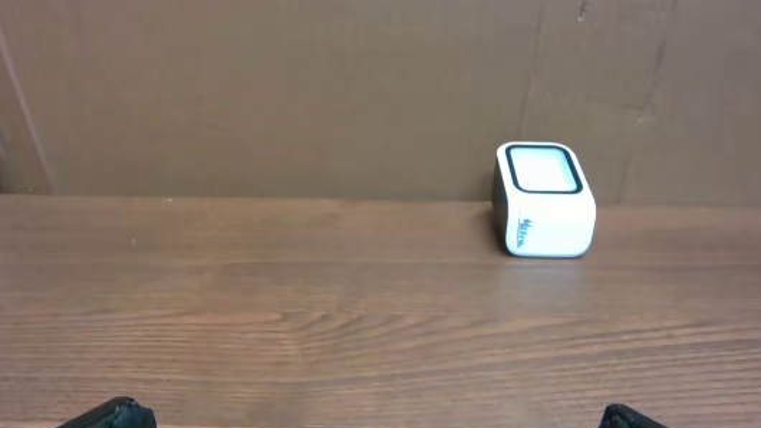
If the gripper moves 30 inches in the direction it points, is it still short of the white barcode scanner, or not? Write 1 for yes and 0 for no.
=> 0
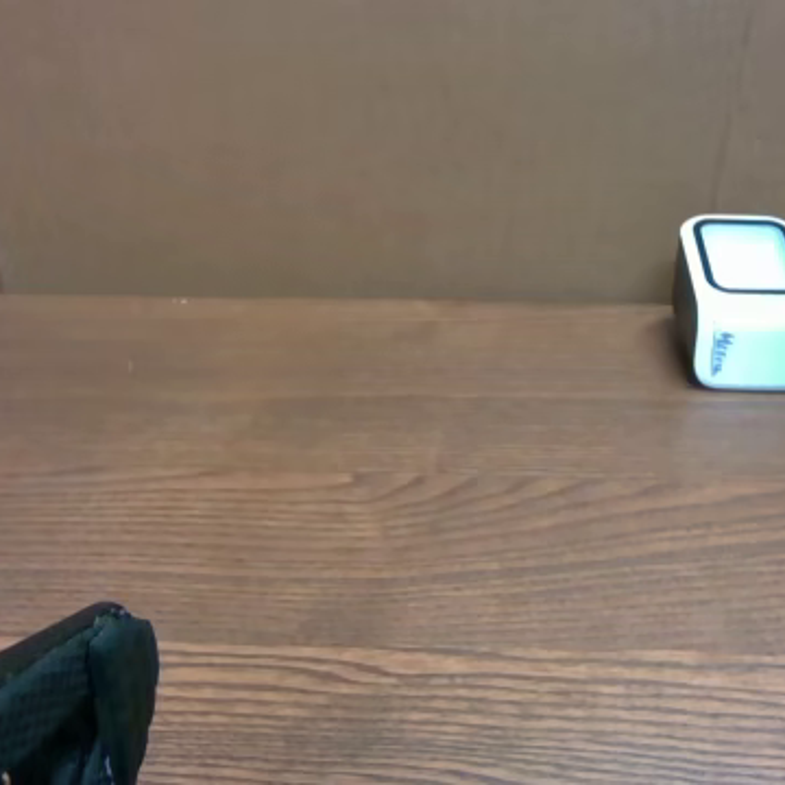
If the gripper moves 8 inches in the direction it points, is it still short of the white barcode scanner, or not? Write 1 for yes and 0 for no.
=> 1
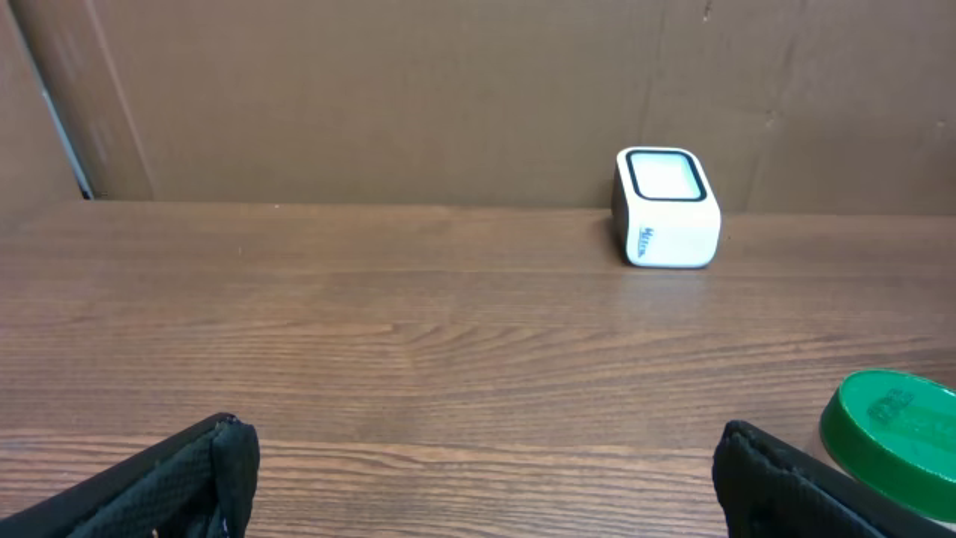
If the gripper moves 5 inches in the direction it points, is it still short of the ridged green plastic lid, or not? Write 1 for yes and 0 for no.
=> 0
